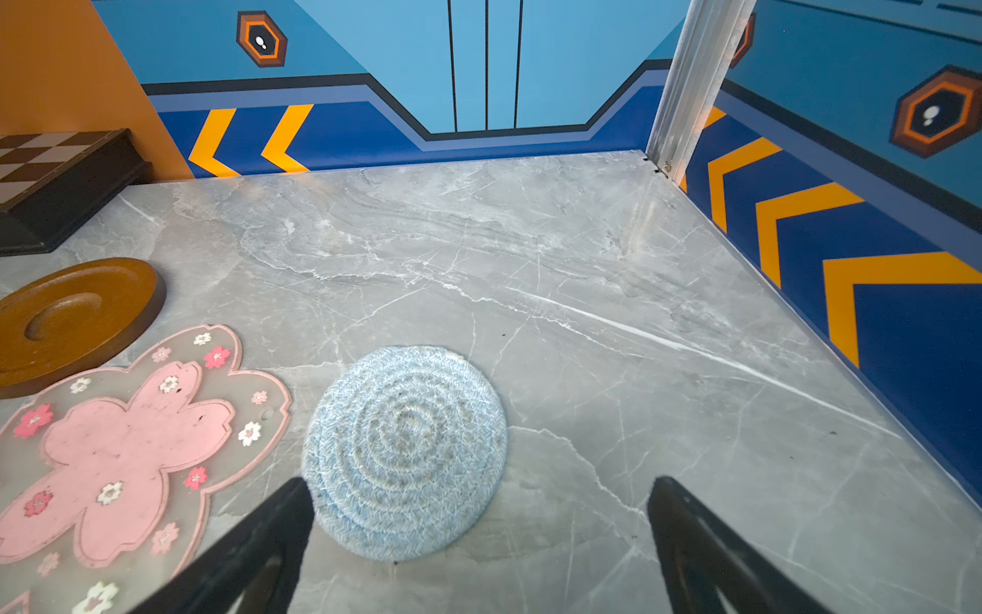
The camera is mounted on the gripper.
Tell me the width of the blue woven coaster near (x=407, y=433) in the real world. 10.5 centimetres
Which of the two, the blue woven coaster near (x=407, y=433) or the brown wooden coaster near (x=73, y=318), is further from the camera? the brown wooden coaster
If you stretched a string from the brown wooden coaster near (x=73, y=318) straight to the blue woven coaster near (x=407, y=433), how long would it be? 25.8 centimetres
